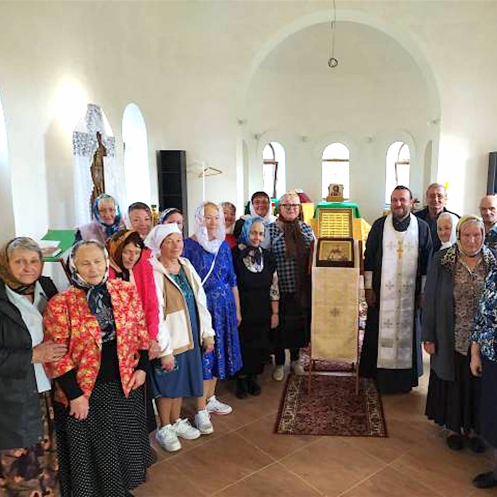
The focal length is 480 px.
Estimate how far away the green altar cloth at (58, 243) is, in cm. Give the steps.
Edge pixels: (40, 241), (76, 241)
Physical size ≈ 30.8 cm
Size in the image = 76 − 40 = 36 px
Depth = focal length × physical size ÷ size in the image = 480 × 30.8 ÷ 36 = 410.7 cm
